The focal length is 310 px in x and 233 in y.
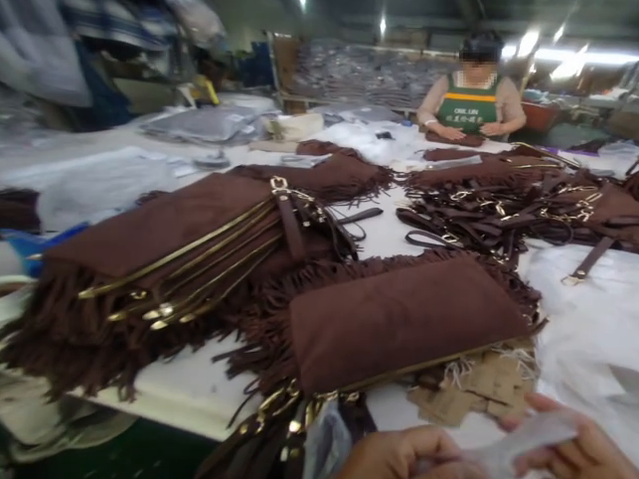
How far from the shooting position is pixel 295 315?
16.38 inches

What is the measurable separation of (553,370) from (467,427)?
0.14 m

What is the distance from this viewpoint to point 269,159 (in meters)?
1.15

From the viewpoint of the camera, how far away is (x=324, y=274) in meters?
0.51

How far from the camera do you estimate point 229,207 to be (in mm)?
555

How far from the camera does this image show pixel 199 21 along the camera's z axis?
1326 mm

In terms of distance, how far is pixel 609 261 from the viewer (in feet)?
1.51

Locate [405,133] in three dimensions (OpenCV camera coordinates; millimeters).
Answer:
(361, -610, 1257)

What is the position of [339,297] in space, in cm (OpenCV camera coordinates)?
(2.9, 9.8, 42.4)

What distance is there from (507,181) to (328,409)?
0.87 meters

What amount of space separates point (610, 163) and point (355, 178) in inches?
43.83

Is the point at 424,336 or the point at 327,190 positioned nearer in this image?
the point at 424,336

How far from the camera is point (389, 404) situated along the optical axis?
37.1 cm

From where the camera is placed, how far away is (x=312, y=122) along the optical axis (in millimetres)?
1433

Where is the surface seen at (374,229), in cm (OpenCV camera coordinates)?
(12.6, -3.0, 72.3)

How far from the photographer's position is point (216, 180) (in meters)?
0.63

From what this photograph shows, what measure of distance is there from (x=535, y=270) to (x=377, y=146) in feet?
2.71

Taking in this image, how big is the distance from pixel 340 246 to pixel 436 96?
1533 millimetres

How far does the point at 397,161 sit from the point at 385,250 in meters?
0.73

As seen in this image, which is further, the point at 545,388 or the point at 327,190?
the point at 327,190
